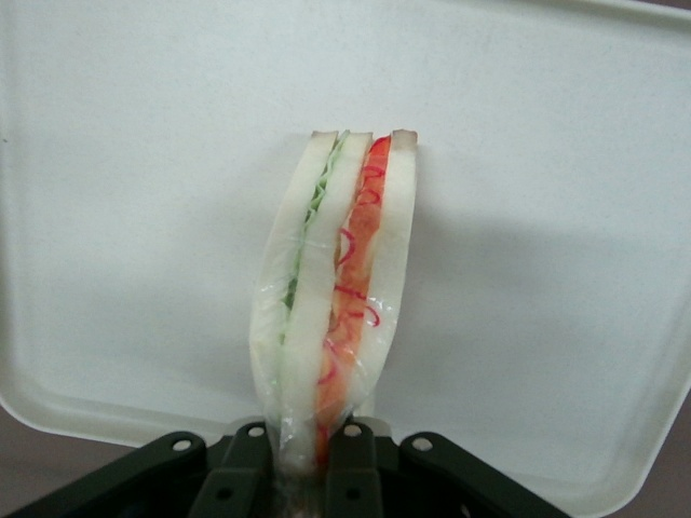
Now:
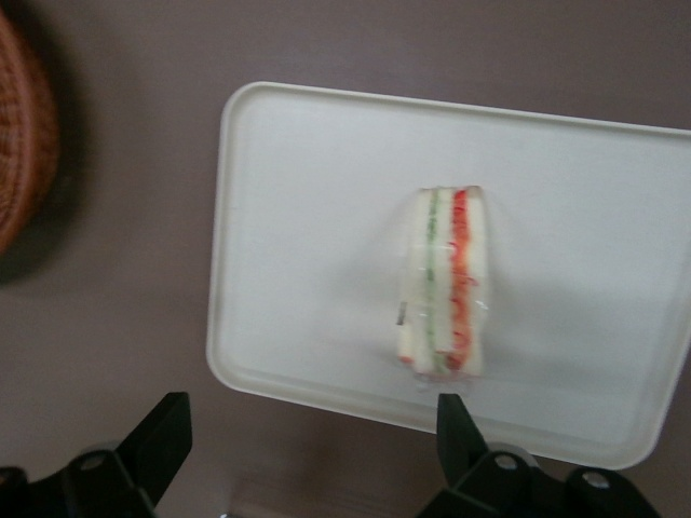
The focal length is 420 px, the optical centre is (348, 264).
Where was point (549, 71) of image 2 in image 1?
out of view
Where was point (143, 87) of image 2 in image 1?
out of view
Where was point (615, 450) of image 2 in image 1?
[592, 491]
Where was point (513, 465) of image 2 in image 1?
on the gripper
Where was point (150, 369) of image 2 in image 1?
out of view
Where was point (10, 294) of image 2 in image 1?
out of view
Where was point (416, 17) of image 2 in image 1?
out of view
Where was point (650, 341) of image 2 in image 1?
[653, 352]
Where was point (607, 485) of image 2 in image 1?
on the gripper
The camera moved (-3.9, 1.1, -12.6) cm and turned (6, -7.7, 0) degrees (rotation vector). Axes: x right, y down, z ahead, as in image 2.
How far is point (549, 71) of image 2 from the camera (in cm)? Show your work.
Same point in image 1: out of view, so can't triangulate
Estimated depth: about 29.8 cm
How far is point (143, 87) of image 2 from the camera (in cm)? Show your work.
Same point in image 1: out of view, so can't triangulate
Estimated depth: about 35.1 cm
